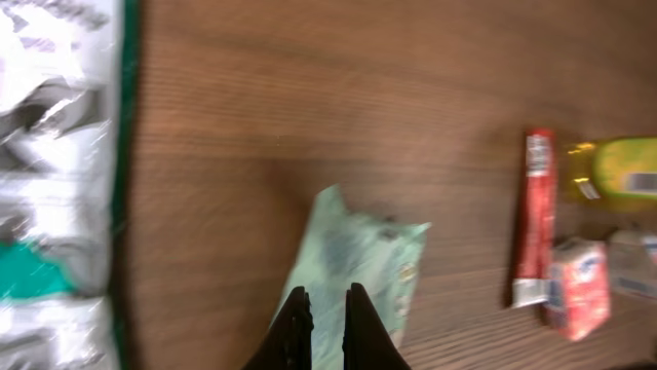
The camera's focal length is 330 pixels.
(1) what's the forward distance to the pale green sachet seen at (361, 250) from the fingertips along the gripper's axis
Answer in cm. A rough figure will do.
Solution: 7 cm.
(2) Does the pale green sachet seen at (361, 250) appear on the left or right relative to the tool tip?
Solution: Right.
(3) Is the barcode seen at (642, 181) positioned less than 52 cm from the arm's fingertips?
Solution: Yes.
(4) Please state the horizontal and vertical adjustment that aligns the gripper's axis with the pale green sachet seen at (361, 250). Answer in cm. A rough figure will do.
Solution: Right by 2 cm / down by 3 cm.
